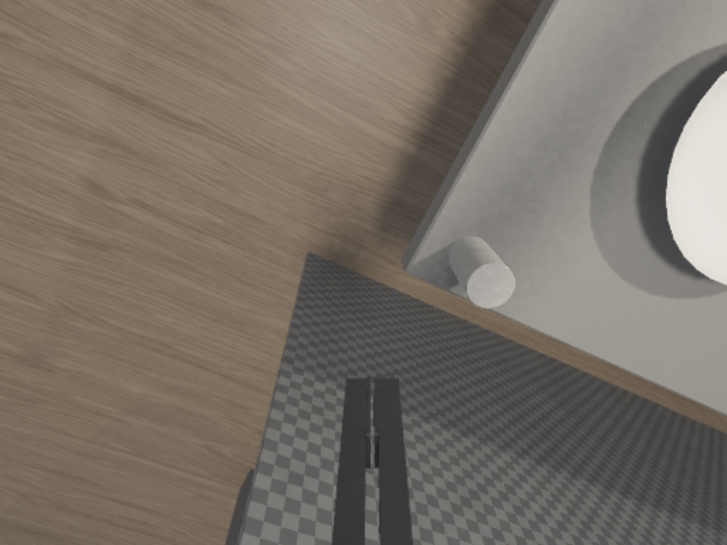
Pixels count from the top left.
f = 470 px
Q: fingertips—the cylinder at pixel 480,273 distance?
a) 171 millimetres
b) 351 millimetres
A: a
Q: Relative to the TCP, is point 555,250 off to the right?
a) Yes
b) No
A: a
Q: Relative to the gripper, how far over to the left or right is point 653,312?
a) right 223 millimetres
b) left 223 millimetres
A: a
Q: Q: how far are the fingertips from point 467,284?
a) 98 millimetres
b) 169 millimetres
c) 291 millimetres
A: b
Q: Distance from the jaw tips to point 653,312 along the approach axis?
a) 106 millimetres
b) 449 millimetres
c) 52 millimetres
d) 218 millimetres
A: d
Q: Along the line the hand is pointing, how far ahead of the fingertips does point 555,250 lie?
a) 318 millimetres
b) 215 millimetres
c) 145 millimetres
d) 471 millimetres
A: b
